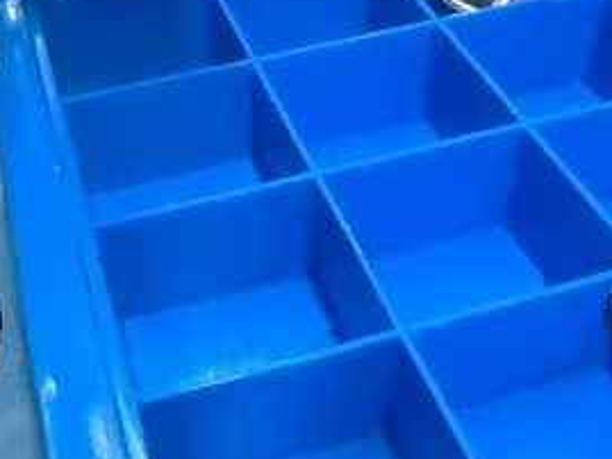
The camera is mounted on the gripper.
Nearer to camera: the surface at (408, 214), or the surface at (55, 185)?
surface at (55, 185)
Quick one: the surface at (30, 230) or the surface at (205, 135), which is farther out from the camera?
surface at (205, 135)
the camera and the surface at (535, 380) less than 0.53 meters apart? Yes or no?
yes
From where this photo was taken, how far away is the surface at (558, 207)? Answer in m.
0.229
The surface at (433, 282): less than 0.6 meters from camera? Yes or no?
yes
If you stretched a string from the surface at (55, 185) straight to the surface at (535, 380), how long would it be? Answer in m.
0.120
